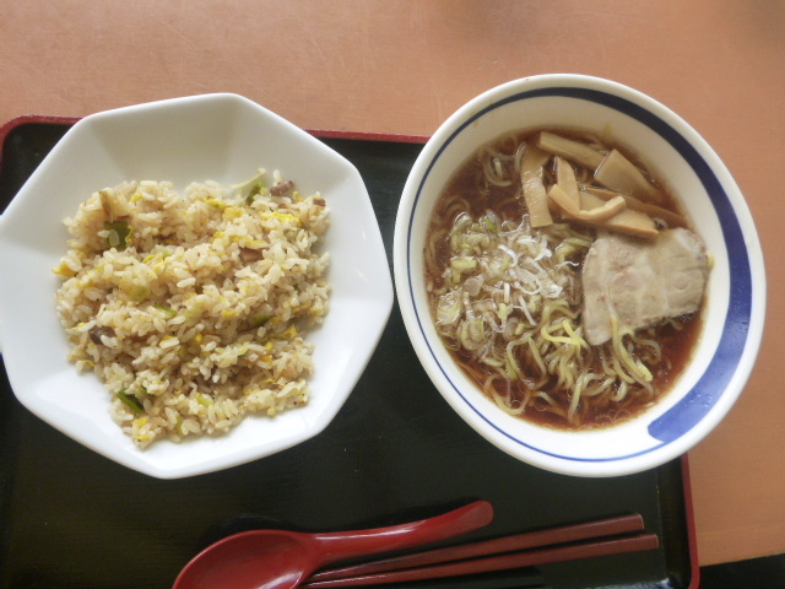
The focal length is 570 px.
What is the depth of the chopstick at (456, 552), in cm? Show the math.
Endpoints: (309, 579), (642, 521)
Physical size ≈ 19.6 cm
Size in the image = √((642 - 309)² + (579 - 521)²) = 338 px
Depth = focal length × physical size / size in the image = 570 × 19.6 / 338 = 33.1 cm
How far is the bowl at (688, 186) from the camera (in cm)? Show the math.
Endpoints: (580, 74), (580, 476)
Physical size ≈ 23.1 cm
Size in the image = 476 - 74 = 402 px
Depth = focal length × physical size / size in the image = 570 × 23.1 / 402 = 32.8 cm
